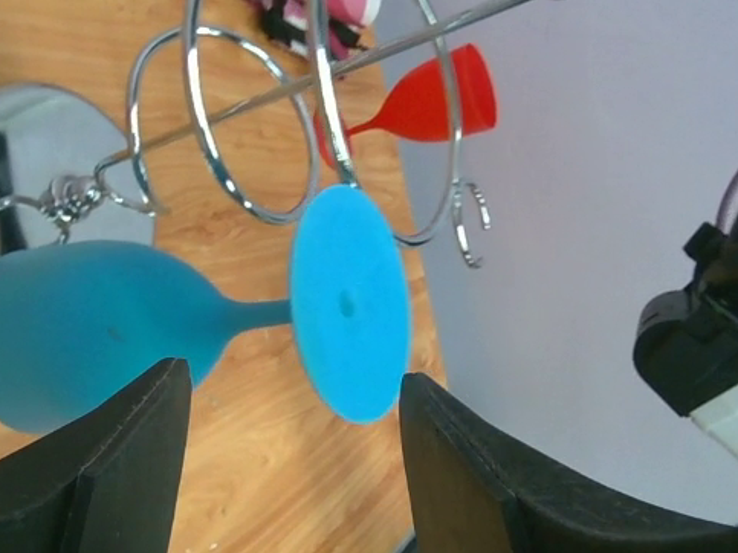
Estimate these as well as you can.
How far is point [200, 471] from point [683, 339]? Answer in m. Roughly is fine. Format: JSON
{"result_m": 0.34}

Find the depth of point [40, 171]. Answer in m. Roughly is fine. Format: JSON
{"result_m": 0.36}

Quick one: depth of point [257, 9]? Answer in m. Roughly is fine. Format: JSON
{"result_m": 0.62}

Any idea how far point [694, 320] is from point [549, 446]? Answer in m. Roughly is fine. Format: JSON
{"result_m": 0.51}

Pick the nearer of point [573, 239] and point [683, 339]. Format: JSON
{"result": "point [683, 339]"}

